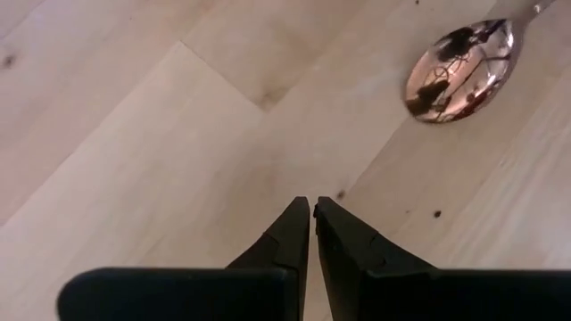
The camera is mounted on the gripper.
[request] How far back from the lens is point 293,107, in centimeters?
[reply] 12.0 cm
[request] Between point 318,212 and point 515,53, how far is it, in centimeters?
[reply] 11.9 cm
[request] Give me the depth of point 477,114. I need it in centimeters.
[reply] 13.0 cm
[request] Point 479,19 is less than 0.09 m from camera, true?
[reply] no
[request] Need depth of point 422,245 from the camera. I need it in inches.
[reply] 4.9 in
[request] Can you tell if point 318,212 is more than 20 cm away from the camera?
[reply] no
